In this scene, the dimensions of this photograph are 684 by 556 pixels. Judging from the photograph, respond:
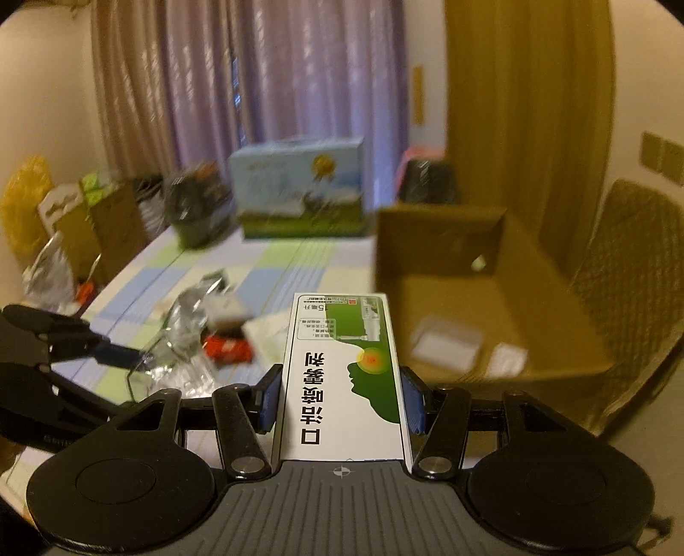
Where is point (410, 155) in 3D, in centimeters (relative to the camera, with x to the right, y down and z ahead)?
(13.2, -26.7, 56.4)

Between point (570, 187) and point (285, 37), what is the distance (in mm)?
1374

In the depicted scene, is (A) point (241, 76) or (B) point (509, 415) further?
(A) point (241, 76)

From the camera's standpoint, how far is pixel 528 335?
0.38 metres

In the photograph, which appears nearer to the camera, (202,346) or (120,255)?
(202,346)

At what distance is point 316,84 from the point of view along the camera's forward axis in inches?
49.97

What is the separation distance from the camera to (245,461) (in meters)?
0.06

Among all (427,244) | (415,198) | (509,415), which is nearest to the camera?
(509,415)

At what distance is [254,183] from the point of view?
611 millimetres

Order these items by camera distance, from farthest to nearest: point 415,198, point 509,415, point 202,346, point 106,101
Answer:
point 106,101 > point 415,198 > point 202,346 > point 509,415

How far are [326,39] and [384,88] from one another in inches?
14.47

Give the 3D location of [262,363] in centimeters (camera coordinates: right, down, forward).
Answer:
(-9.6, 8.3, 38.0)

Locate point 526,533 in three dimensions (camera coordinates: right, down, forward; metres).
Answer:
(0.030, 0.039, 0.034)

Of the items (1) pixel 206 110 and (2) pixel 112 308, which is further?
(1) pixel 206 110

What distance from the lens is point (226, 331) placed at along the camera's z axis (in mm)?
433

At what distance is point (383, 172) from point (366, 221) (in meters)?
0.87

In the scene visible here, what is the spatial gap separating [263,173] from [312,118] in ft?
3.26

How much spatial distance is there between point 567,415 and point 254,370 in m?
0.36

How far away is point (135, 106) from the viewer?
1333 millimetres

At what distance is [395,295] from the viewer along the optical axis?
499mm

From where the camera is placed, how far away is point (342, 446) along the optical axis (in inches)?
4.08

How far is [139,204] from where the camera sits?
1.34 meters

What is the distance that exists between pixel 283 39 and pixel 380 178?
865mm
